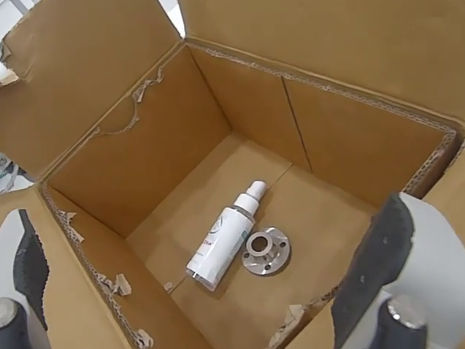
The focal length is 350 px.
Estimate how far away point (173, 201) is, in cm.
48.8
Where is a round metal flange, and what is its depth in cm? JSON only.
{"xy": [266, 252], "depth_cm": 36.5}
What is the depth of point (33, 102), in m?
0.34
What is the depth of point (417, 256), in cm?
7.8
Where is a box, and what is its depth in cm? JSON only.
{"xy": [337, 65], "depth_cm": 25.8}
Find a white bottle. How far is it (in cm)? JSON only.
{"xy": [207, 266], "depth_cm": 37.4}
